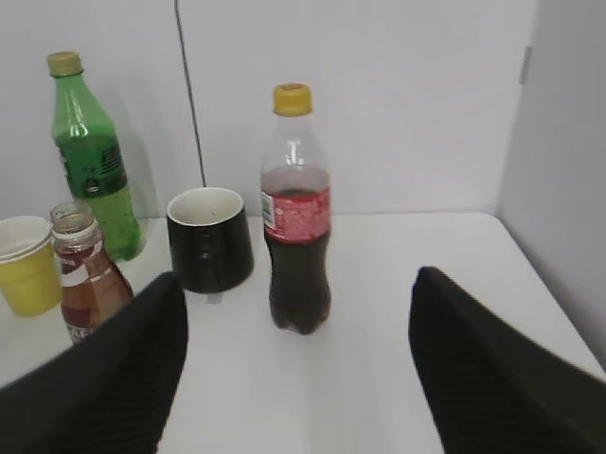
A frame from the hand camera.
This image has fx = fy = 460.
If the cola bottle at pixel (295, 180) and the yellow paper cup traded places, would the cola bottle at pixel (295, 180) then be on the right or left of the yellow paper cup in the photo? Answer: left
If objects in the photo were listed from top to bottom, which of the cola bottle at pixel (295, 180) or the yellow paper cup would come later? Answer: the yellow paper cup
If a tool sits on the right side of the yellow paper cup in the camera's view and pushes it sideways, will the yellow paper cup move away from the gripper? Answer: yes
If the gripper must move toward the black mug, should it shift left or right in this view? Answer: left
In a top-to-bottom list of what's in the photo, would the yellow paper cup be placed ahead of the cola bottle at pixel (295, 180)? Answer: no
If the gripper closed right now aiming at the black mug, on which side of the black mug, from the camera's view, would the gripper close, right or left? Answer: right
